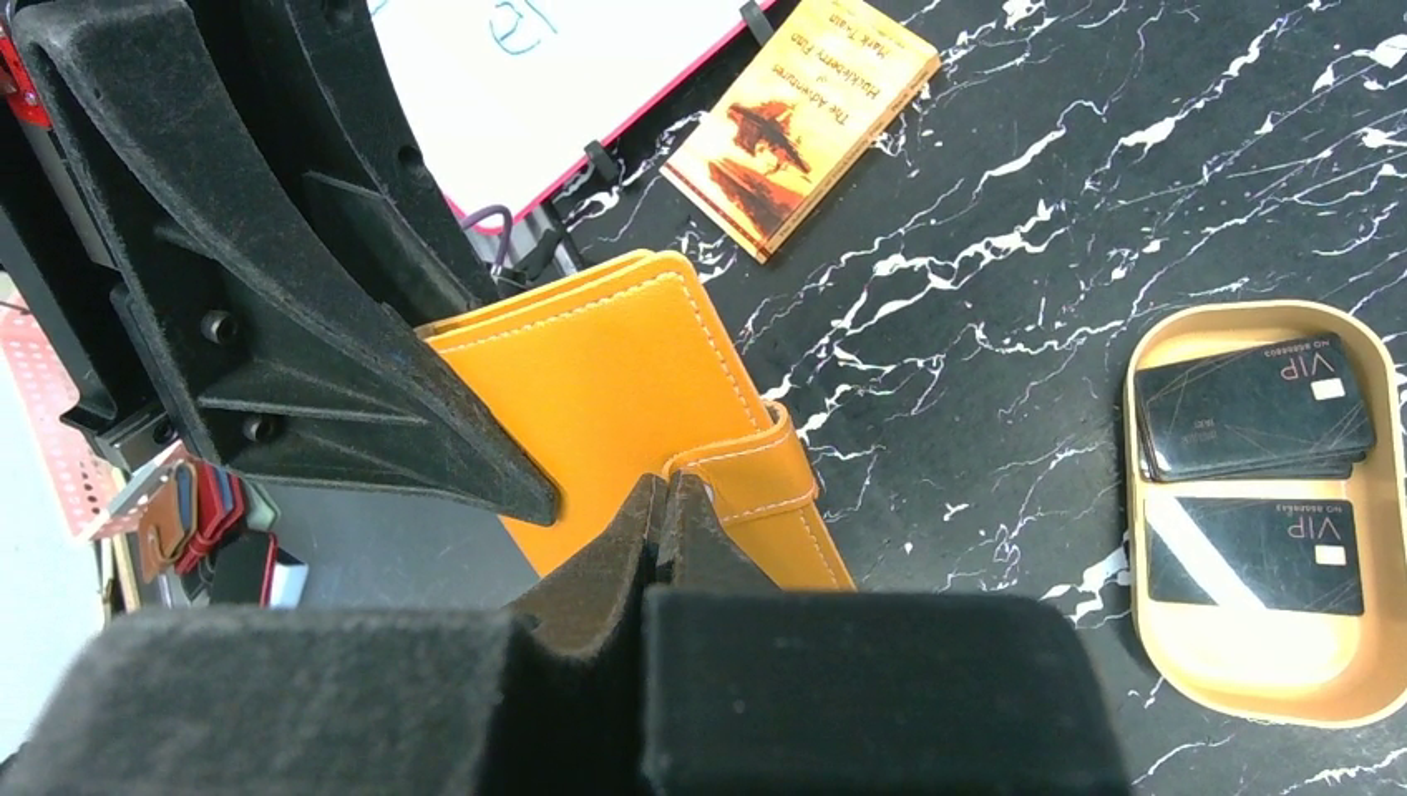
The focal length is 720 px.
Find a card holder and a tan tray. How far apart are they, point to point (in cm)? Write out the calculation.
Card holder: at (598, 360), depth: about 14.2 cm
Tan tray: at (1296, 667), depth: about 33.6 cm
Offset across the image: about 32.9 cm
Depth offset = 33.6 - 14.2 = 19.4 cm
Total distance = sqrt(offset across the image^2 + depth offset^2) = sqrt(32.9^2 + 19.4^2) = 38.2 cm
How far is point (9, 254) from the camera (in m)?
0.130
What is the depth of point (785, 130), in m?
0.494
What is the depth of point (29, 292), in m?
0.137
